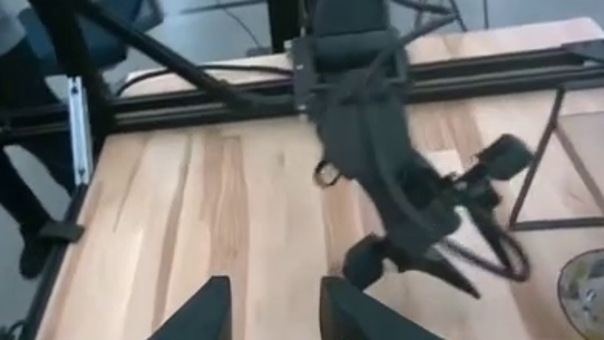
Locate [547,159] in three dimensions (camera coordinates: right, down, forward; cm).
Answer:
(29.3, -1.0, 65.7)

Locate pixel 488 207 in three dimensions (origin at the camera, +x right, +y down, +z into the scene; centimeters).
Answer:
(14.8, 3.1, 42.7)

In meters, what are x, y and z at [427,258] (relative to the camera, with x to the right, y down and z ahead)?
(0.107, 0.078, 0.452)

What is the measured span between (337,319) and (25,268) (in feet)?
6.20

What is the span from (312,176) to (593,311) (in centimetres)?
32.8

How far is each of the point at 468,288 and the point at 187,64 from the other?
467 mm

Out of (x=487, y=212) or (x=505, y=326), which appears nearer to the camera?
(x=487, y=212)

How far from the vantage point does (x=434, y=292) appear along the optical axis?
52.4 cm

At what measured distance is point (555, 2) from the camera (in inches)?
105.50

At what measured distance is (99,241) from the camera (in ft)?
1.96

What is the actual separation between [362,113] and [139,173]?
424 millimetres

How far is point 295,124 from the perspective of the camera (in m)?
0.75

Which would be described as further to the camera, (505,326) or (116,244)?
(116,244)

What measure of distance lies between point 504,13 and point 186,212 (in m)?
2.44

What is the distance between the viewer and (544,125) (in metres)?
0.70

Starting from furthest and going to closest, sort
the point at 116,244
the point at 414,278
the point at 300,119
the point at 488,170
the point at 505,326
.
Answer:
the point at 300,119 → the point at 116,244 → the point at 414,278 → the point at 505,326 → the point at 488,170

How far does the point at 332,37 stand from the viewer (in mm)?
429

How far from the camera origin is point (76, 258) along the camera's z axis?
581 millimetres

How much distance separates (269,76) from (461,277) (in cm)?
47.8

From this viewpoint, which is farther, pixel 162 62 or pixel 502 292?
pixel 162 62

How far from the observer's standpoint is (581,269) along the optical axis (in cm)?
48.1

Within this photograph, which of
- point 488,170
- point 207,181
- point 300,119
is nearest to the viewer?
point 488,170

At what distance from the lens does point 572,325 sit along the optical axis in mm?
441
